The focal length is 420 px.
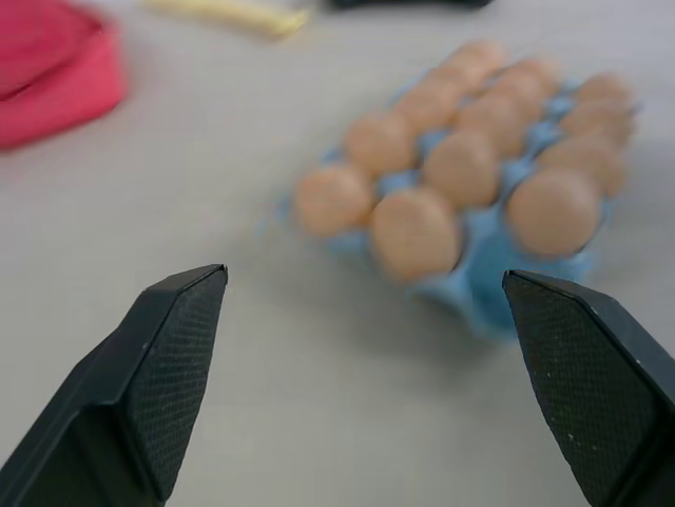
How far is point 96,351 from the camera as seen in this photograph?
6.4cm

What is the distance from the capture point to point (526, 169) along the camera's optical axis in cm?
20.7

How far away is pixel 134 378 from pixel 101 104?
331mm

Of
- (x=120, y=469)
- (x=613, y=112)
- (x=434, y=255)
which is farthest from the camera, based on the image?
(x=613, y=112)

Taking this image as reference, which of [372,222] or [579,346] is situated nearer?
[579,346]

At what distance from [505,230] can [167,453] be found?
16.2 centimetres

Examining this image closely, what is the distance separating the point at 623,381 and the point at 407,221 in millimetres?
120

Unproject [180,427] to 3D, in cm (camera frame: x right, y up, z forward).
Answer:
(-2.8, -3.0, 7.3)

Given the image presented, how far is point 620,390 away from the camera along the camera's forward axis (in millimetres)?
63

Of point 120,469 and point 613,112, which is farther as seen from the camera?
point 613,112

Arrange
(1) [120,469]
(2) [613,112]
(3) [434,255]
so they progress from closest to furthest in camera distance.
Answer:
(1) [120,469] → (3) [434,255] → (2) [613,112]

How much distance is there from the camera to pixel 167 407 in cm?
6.7

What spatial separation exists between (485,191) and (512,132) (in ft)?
0.17

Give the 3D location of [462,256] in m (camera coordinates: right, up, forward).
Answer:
(0.055, 0.000, 0.182)

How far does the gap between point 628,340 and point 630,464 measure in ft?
0.06

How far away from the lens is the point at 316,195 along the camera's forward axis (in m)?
0.19

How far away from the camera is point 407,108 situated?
240mm

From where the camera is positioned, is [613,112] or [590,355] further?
[613,112]

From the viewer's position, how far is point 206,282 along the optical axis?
0.291 ft

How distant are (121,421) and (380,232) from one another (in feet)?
0.44

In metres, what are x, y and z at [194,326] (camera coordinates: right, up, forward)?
(-0.027, -0.014, 0.080)

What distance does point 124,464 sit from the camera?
0.200ft

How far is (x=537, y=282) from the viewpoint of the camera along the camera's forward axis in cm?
9.0
